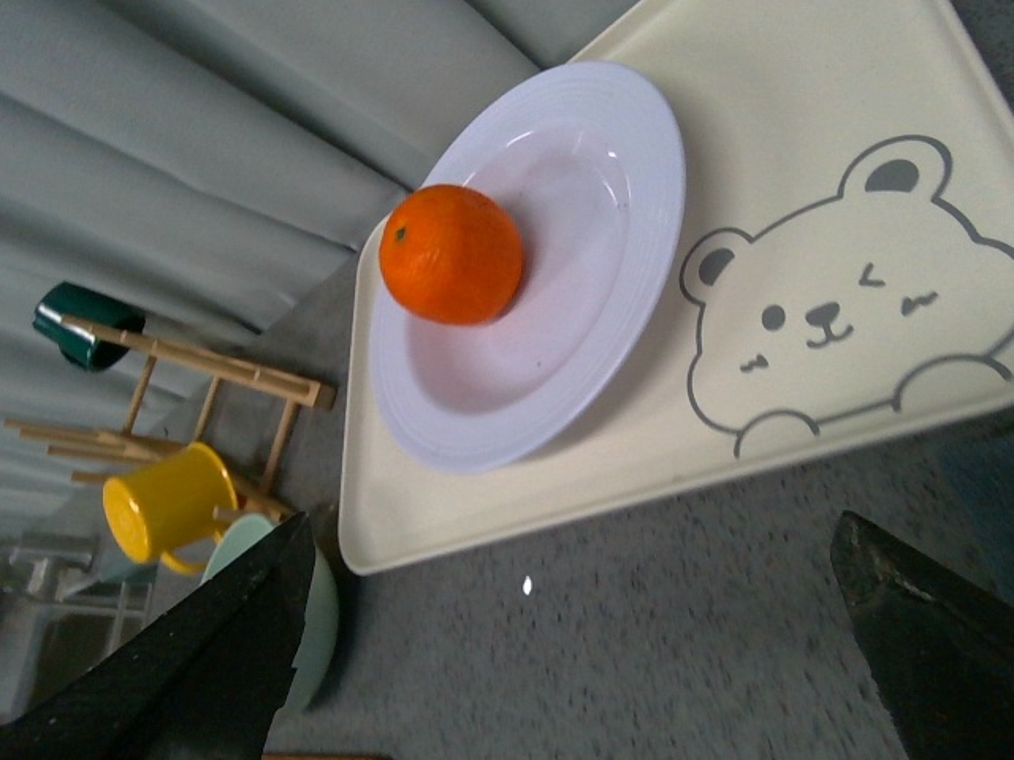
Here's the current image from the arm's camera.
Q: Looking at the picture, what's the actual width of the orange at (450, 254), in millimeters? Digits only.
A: 78
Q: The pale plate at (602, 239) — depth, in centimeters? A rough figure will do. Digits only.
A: 32
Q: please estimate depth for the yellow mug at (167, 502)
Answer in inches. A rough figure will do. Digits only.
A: 18
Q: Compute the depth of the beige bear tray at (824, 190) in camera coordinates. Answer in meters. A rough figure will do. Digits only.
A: 0.24
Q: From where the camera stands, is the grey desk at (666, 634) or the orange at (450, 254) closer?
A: grey desk
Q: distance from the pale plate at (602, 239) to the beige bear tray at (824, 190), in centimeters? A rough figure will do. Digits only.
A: 11
